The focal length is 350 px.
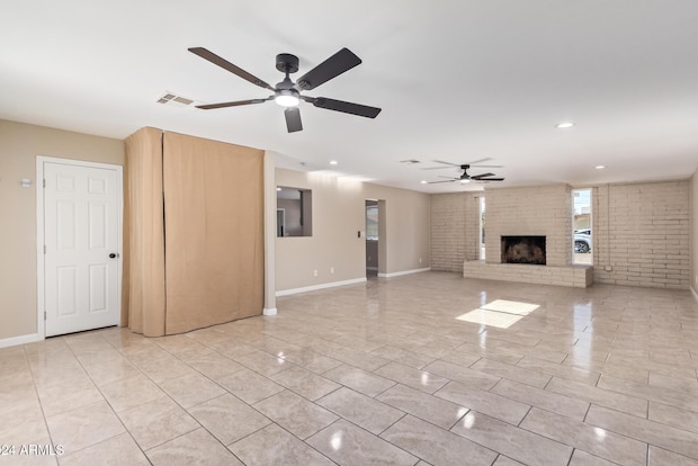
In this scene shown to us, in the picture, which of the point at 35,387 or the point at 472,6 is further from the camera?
the point at 35,387

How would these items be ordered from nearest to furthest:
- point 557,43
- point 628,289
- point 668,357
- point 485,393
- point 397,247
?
point 557,43 < point 485,393 < point 668,357 < point 628,289 < point 397,247

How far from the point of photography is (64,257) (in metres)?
4.12

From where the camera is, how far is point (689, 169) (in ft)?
20.5

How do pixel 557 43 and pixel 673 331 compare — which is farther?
pixel 673 331

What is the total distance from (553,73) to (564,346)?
9.18ft

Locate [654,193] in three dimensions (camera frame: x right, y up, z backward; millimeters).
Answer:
(6701, 876, -7770)

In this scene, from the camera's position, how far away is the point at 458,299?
20.8 feet

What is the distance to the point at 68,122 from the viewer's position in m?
3.80

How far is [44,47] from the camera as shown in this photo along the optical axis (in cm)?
227

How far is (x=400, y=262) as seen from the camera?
9688mm

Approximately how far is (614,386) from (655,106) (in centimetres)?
252

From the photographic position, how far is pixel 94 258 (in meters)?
4.34

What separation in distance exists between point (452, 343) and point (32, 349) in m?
4.51

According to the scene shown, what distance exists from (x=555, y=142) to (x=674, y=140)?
1371mm

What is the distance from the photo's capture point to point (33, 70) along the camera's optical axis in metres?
2.58

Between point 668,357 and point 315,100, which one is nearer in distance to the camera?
point 315,100

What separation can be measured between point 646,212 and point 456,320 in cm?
610

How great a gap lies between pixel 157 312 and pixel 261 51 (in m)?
3.25

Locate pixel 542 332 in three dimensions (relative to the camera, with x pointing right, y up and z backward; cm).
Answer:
(235, -122, -431)

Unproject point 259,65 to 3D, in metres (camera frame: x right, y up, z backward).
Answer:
(-0.64, 1.20, -2.50)

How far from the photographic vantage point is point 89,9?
1.88m

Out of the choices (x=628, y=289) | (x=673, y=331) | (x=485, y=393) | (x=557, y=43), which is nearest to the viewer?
(x=557, y=43)
